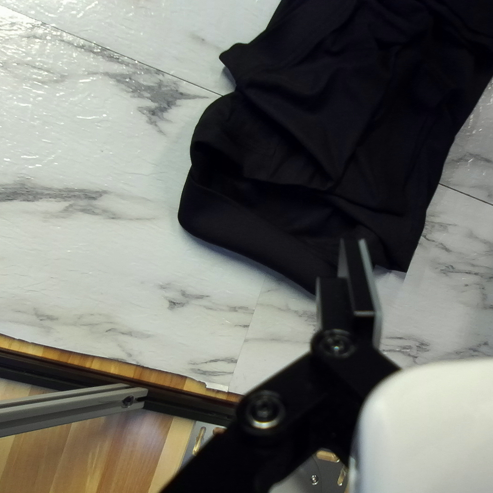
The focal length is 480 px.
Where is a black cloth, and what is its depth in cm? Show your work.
Position in the image: (364, 72)
Edge pixels: (227, 50), (446, 154)
Size in pixels = sqrt((446 - 227)^2 + (154 - 50)^2) = 242 px
Physical size: about 24.3 cm
Distance from the camera = focal length * physical size / size in pixels = 480 * 24.3 / 242 = 48.2 cm
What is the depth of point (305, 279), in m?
0.473
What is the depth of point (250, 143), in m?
0.446
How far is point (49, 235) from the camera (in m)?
0.430
